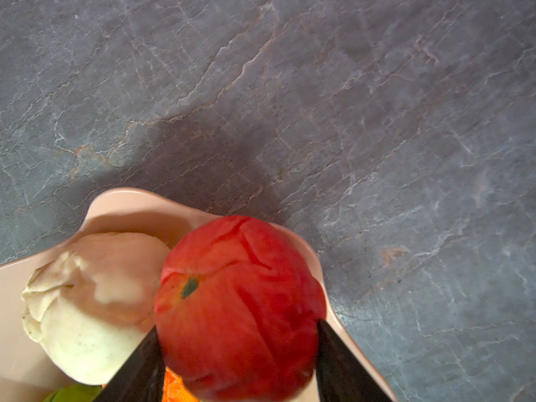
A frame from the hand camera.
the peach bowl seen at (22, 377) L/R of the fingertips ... left
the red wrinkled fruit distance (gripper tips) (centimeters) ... 2.7
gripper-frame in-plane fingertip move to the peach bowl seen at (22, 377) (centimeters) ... 14.2 to the left / 8.3 down
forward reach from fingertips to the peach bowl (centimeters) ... 3.2
